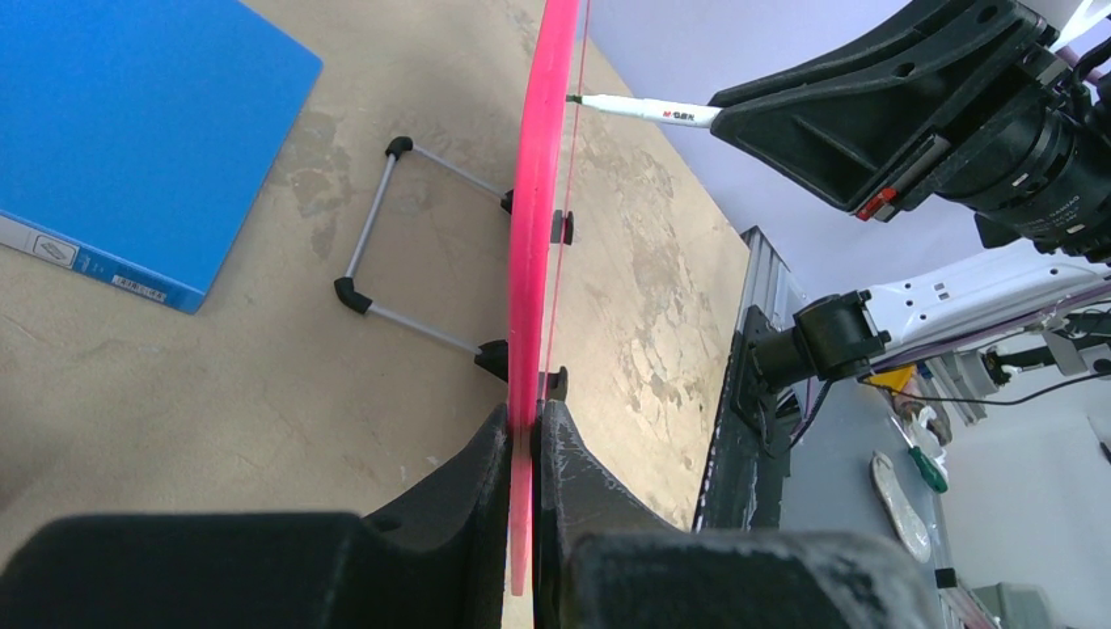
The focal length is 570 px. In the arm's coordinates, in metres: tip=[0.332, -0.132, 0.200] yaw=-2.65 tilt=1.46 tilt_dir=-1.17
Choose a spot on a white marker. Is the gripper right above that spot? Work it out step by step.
White marker: pixel (664, 112)
Where the gripper would land: (286, 541)
Error right in the picture: about 0.061 m
Error up in the picture: about 0.171 m
Picture right, in the arm's axes = (cos(yaw), sin(yaw)) = (cos(-2.65), sin(-2.65)) = (-0.882, -0.472)
Picture up, in the arm's axes = (-sin(yaw), cos(yaw)) = (0.472, -0.882)
Move = error right * picture right + error up * picture up = 0.061 * (-0.882, -0.472) + 0.171 * (0.472, -0.882) = (0.027, -0.180) m
Goal = tip + move = (0.332, -0.132) + (0.027, -0.180) = (0.359, -0.312) m
Length of the move = sqrt(0.027^2 + (-0.180)^2) = 0.182 m
Lined up (within 0.02 m)? 0.182 >= 0.02, so no
